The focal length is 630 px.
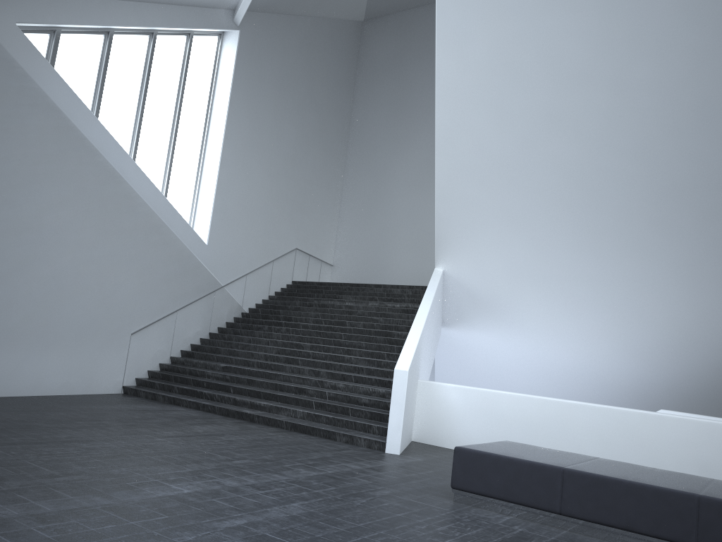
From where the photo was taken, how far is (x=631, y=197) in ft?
35.2

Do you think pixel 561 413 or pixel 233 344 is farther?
pixel 233 344

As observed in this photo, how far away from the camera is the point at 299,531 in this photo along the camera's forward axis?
4847 mm

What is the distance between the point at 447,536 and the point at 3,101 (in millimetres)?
9594

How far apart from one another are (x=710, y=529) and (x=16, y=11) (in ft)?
38.9

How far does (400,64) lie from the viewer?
23.9 metres

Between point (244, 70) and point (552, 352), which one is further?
point (244, 70)

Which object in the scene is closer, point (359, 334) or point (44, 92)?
point (44, 92)

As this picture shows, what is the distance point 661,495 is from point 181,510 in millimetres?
4108

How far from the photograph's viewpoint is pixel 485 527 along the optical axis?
5.66m

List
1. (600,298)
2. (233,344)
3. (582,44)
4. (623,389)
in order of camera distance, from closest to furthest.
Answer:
(582,44)
(600,298)
(623,389)
(233,344)

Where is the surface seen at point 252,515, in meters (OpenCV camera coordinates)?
(-0.90, 2.01, 5.14)

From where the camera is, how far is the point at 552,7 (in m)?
9.40

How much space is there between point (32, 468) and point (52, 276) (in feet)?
20.7

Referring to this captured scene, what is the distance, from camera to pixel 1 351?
1044 cm

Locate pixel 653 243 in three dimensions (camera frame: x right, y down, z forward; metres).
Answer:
(5.17, -0.48, 11.05)

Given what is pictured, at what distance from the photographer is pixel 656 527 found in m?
5.48

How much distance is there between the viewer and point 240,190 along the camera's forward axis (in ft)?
56.8

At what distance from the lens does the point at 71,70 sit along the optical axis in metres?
12.2

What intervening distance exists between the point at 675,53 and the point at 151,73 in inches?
431

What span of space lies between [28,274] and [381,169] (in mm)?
14808

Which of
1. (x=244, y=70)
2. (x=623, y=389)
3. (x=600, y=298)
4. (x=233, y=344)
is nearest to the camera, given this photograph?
(x=600, y=298)

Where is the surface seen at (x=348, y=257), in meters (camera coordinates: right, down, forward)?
(-0.47, -0.49, 23.71)
